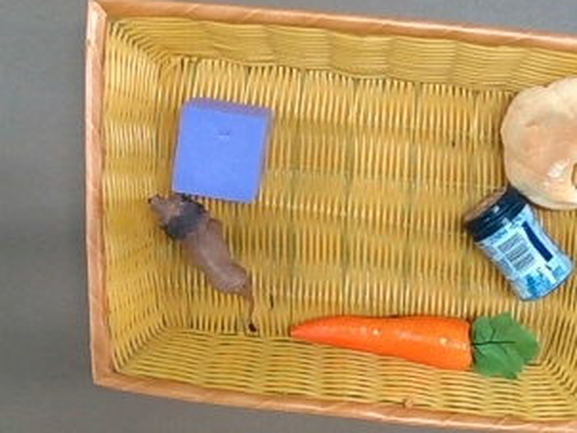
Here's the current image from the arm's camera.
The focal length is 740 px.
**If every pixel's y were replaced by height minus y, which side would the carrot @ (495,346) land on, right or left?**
right

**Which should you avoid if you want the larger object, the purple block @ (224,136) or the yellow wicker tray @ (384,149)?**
the purple block

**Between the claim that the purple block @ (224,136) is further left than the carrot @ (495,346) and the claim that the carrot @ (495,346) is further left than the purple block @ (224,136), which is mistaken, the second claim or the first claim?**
the second claim

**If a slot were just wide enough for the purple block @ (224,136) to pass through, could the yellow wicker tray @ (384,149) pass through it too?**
no

